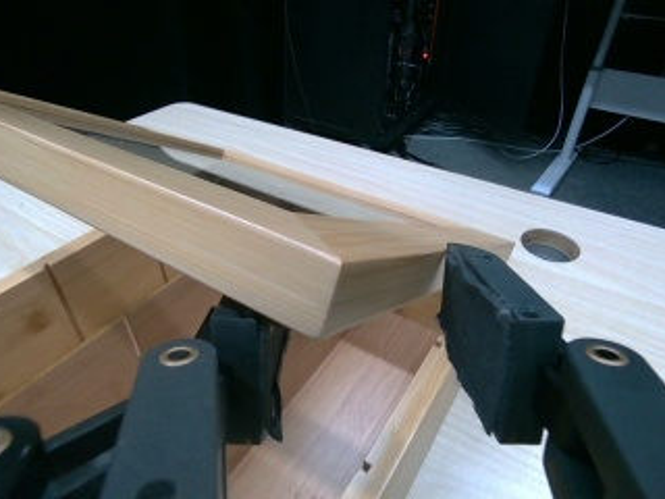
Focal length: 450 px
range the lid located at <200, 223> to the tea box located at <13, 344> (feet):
0.8
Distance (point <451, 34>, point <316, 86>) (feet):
2.5
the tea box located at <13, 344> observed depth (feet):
0.8
